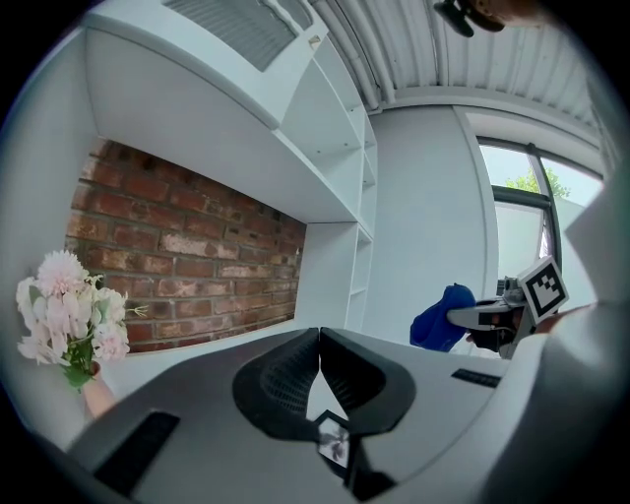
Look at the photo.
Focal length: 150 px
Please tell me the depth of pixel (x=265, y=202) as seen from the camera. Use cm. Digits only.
45

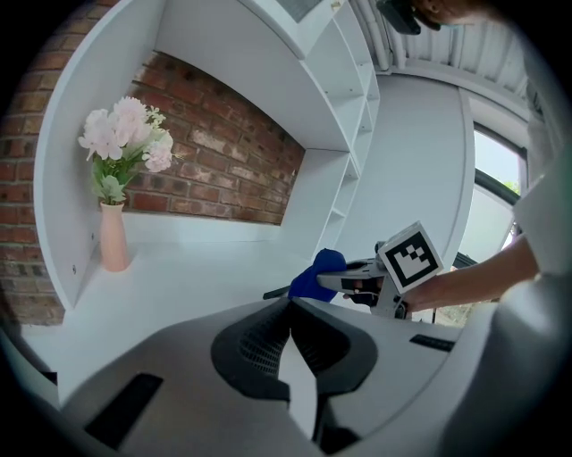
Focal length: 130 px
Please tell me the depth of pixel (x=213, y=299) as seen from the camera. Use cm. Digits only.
22

